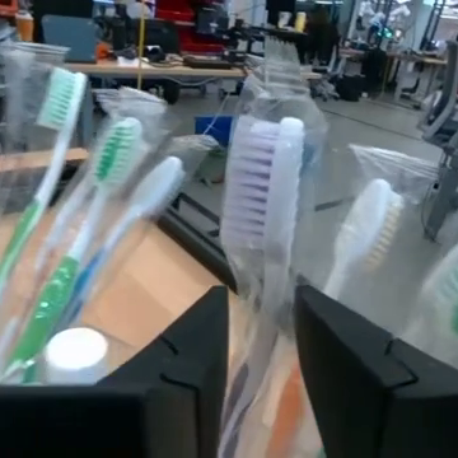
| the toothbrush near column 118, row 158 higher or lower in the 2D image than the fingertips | higher |
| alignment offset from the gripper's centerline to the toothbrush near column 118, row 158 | 0.051 meters to the left; 0.026 meters up |
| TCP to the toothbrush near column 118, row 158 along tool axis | 0.066 meters |
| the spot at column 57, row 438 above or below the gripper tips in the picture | below |
